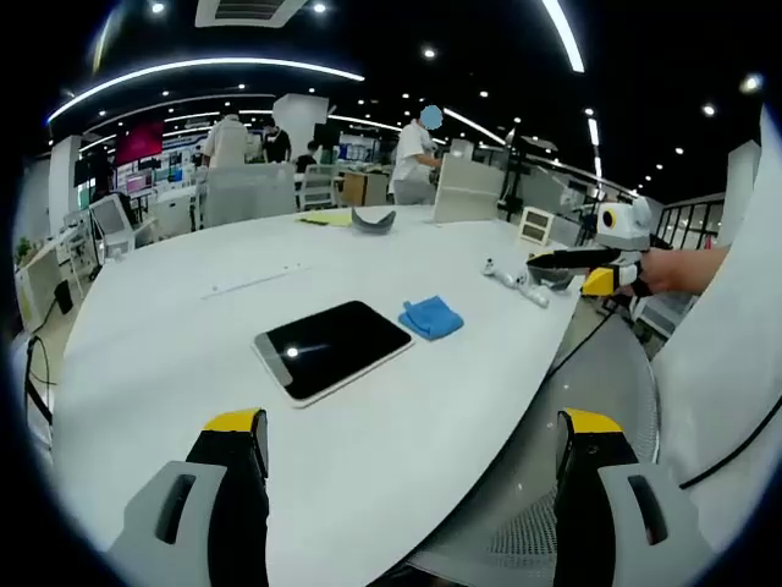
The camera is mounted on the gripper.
Would the blue cleaning cloth @ (430, 318) go between two walls 7.5 cm apart? (yes/no)
Answer: No
